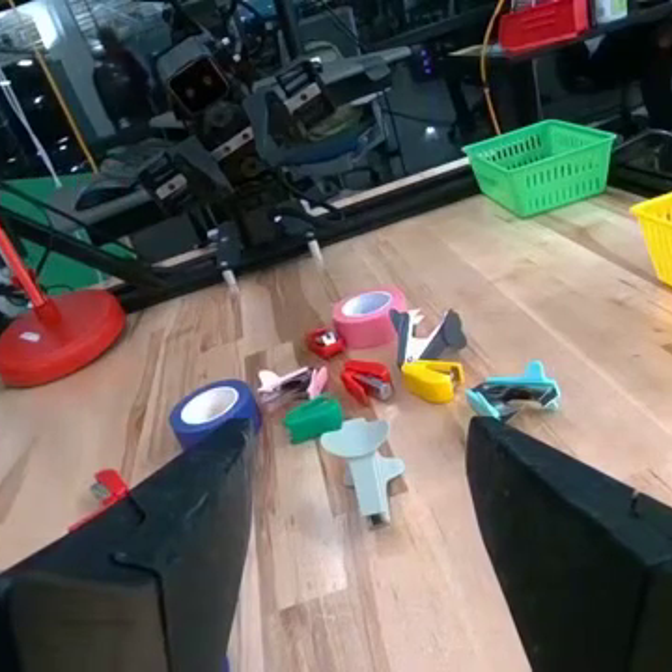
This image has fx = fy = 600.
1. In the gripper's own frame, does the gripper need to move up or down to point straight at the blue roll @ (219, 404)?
down
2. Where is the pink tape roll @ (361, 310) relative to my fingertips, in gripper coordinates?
3.0 cm right, 10.2 cm down and 38.6 cm forward
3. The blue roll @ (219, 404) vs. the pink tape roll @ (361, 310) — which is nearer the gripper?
blue roll
